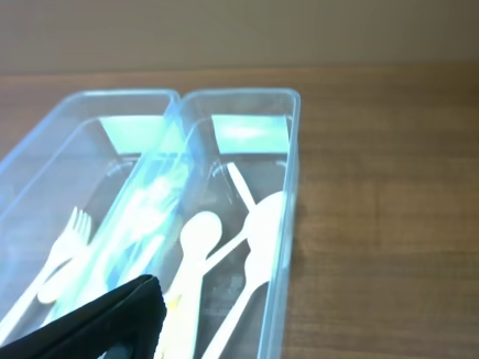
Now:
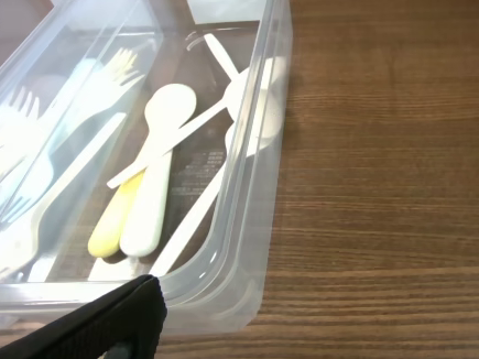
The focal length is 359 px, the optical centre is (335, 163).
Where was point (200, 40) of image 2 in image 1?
[223, 167]
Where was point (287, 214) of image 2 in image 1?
[293, 335]
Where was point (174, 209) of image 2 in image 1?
[204, 328]
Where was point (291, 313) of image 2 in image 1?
out of view
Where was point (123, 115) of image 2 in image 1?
[162, 237]
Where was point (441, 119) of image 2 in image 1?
[414, 252]
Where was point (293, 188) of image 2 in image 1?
[298, 312]
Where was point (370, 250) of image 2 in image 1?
out of view
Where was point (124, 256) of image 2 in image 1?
out of view
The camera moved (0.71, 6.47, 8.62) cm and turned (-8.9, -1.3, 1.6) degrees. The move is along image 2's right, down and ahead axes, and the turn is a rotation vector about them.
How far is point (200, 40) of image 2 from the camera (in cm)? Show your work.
Same point in image 1: (223, 167)
Lens distortion: small
Corrected for the turn = (223, 167) rotated by (8.9, 1.3, -1.6) degrees = (230, 114)
Parallax in y = 114 - 40 = 74 px
Pixels from centre = 114 - 163 = -49 px
Depth = (focal length · move down - pixels from centre · move ahead) / parallax = (359 · 6.47 - (-49) · 8.62) / 74 = (2322.73 - (-422.38)) / 74 = 2745.11 / 74 = 37.1 cm
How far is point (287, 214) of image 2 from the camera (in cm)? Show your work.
Same point in image 1: (293, 335)
Lens distortion: small
Corrected for the turn = (293, 335) rotated by (8.9, 1.3, -1.6) degrees = (307, 271)
Parallax in y = 271 - 214 = 57 px
Pixels from centre = 271 - 163 = 108 px
Depth = (focal length · move down - pixels from centre · move ahead) / parallax = (359 · 6.47 - 108 · 8.62) / 57 = (2322.73 - 930.96) / 57 = 1391.77 / 57 = 24.4 cm
